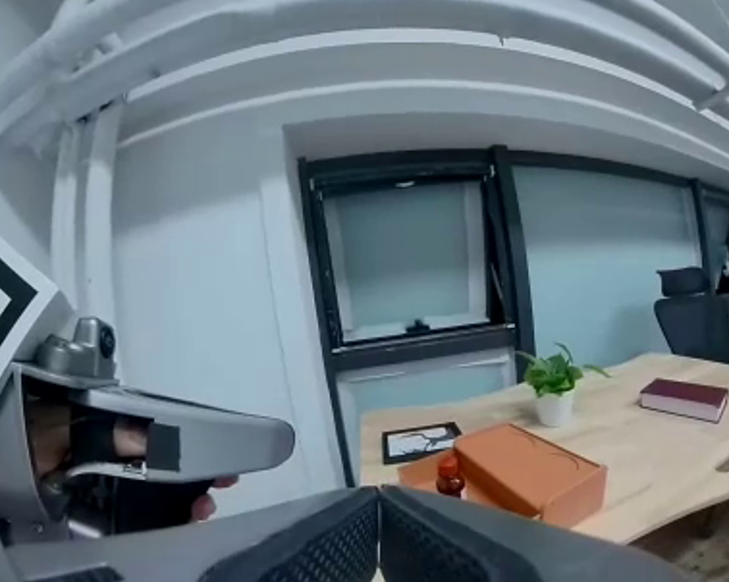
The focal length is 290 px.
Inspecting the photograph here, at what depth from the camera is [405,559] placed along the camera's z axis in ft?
0.242

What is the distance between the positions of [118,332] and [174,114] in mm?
915

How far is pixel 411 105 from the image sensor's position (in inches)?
41.55

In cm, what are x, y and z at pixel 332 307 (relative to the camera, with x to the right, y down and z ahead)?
(-14.0, 7.0, 127.3)

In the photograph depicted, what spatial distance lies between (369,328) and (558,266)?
41.85 inches

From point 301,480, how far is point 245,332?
58.3 centimetres

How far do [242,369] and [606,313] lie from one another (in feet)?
6.165

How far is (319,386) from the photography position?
40.10 inches

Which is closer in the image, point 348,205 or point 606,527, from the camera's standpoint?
point 606,527

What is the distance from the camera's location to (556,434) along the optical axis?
0.559 meters

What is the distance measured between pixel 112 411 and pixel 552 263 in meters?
1.708

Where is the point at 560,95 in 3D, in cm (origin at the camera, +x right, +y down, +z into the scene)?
(86.6, -93.5, 108.7)

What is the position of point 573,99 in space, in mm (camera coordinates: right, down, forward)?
(941, -936, 1085)

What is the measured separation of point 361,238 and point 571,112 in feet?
3.780

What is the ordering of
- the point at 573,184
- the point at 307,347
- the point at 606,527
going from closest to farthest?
the point at 606,527
the point at 307,347
the point at 573,184

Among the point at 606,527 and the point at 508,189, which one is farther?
the point at 508,189

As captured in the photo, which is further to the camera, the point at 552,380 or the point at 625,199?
the point at 625,199

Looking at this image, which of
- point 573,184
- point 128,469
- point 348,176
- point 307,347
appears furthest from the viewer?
point 573,184

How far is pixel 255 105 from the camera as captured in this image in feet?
3.452

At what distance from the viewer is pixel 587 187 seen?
4.679 ft

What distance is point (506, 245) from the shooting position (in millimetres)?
1302

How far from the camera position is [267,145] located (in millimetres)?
1034

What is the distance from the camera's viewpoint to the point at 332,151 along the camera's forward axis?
128.1 cm
